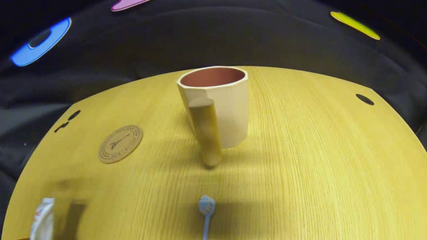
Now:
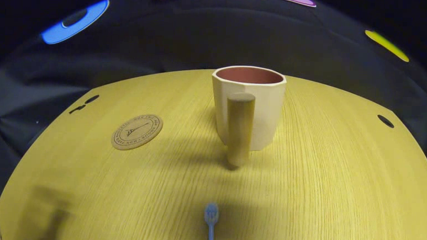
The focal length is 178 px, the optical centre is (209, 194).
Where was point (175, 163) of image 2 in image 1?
[158, 170]
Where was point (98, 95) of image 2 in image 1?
[79, 110]
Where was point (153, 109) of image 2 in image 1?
[133, 119]
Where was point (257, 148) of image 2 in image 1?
[232, 145]
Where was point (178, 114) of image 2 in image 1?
[156, 121]
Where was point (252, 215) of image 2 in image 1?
[233, 208]
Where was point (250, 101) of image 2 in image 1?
[209, 106]
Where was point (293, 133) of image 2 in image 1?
[267, 125]
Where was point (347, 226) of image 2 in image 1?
[331, 209]
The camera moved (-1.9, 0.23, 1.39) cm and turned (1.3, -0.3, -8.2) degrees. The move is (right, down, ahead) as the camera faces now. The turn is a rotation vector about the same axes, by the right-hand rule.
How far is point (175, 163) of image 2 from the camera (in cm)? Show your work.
Same point in image 1: (158, 170)
Lens distortion: too large to triangulate
Depth ≈ 21.3 cm
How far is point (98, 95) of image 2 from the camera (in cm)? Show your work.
Same point in image 1: (79, 110)
Lens distortion: too large to triangulate
Depth ≈ 42.0 cm
